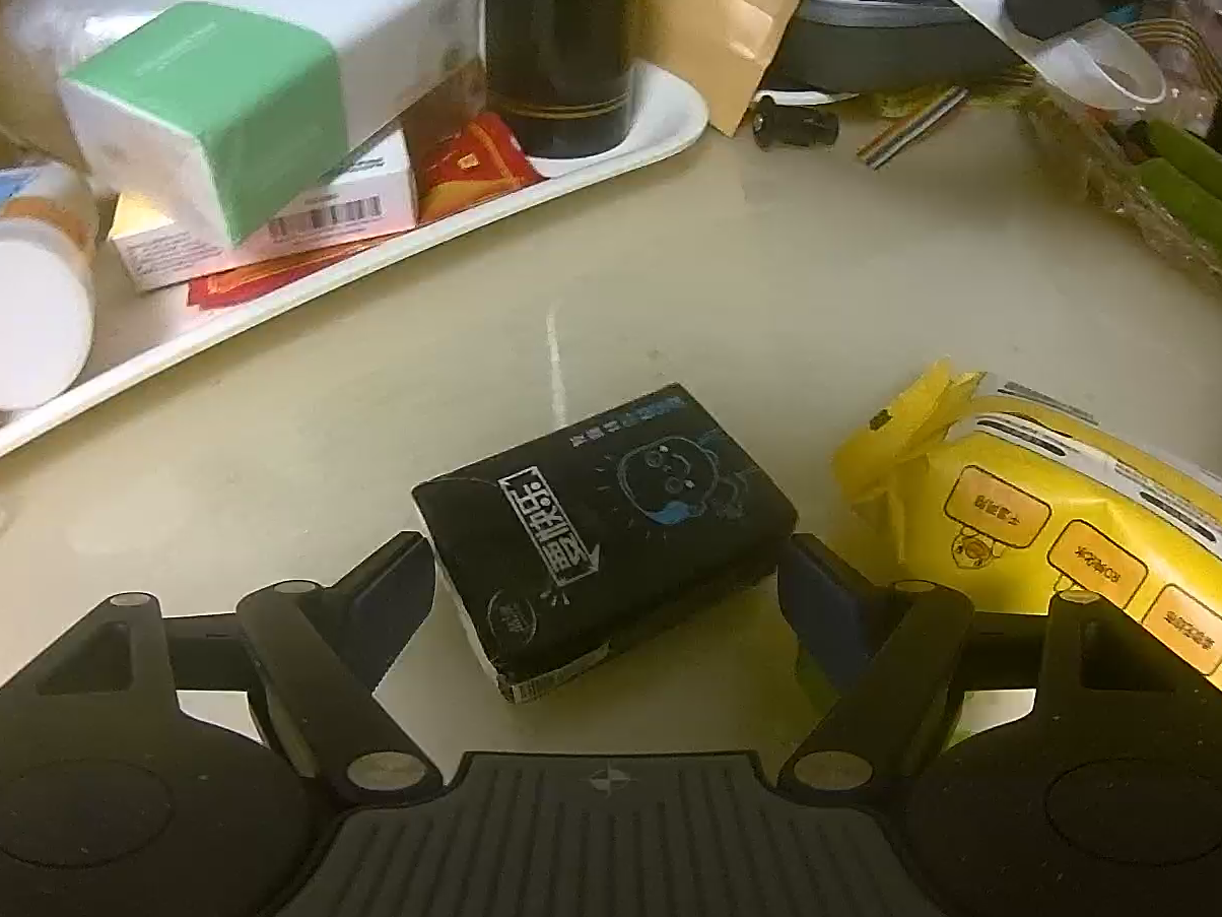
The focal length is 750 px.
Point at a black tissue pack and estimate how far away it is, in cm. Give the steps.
Position in the image: (605, 526)
Edge pixels: (460, 599), (752, 460)
Span in pixels = √((752 − 460)² + (599 − 460)²) = 323 px
Real span ≈ 6.4 cm
Depth = focal length × real span ÷ span in pixels = 750 × 6.4 ÷ 323 = 14.9 cm
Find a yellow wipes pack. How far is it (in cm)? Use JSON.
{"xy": [1112, 541], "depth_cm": 11.5}
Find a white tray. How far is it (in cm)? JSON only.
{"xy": [615, 166], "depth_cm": 27.2}
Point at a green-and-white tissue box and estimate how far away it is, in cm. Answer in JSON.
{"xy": [260, 74], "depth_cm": 18.3}
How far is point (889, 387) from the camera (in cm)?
22.1
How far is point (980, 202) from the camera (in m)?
0.304
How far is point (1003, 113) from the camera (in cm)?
37.9
